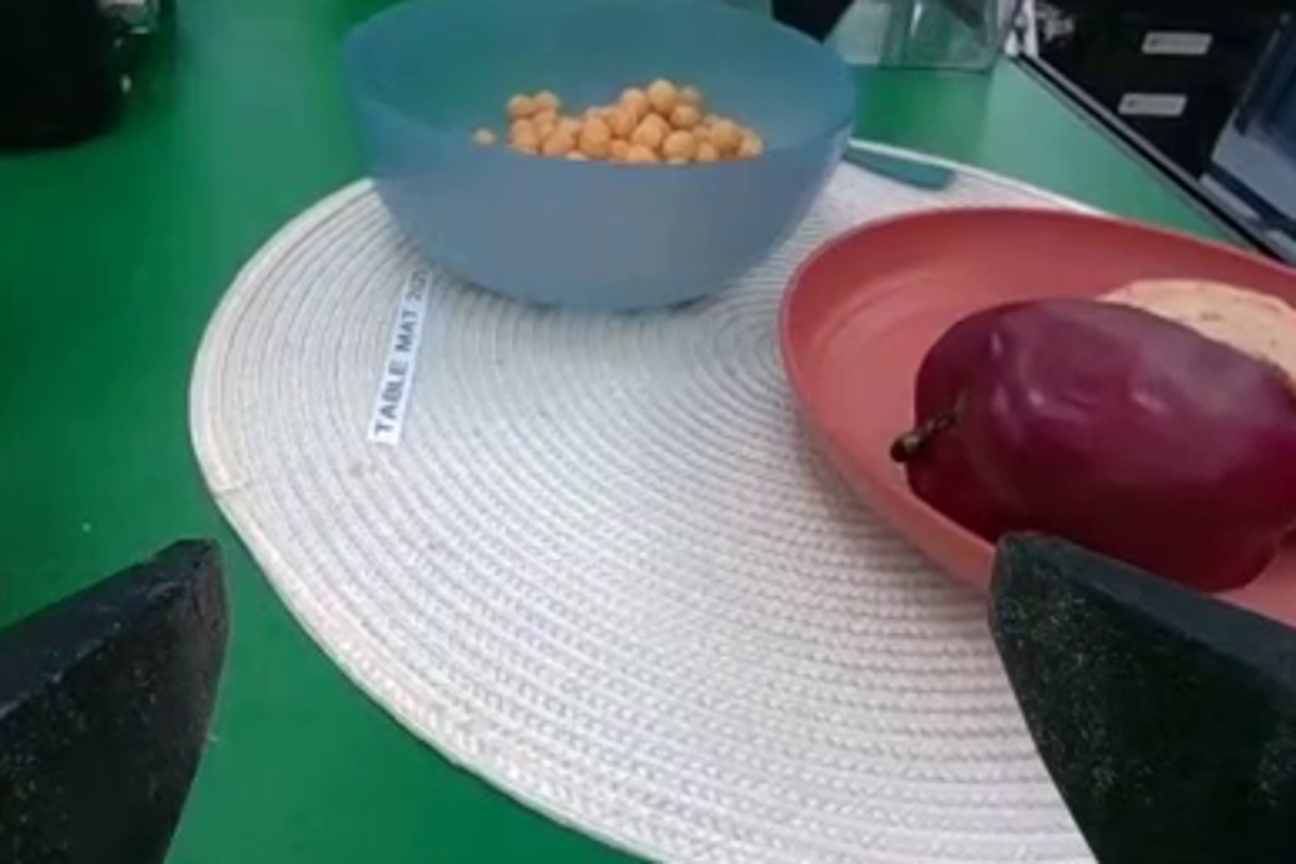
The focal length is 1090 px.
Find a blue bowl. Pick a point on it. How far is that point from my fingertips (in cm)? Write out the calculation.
Where the fingertips would meet: at (613, 588), depth ≈ 11.0 cm
Blue bowl: at (594, 236), depth ≈ 30.8 cm
Ahead = object depth − fingertip depth = 30.8 − 11.0 = 19.8 cm
Right of the fingertips ≈ 1.3 cm
Down from the fingertips ≈ -6.5 cm
Total distance = √(ahead² + right² + down²) = √(19.8² + 1.3² + (-6.5)²) = 20.9 cm
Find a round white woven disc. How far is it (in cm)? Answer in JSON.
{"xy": [594, 577], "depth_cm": 26.7}
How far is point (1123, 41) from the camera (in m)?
0.748
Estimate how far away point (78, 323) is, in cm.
35.2
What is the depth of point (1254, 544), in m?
0.225
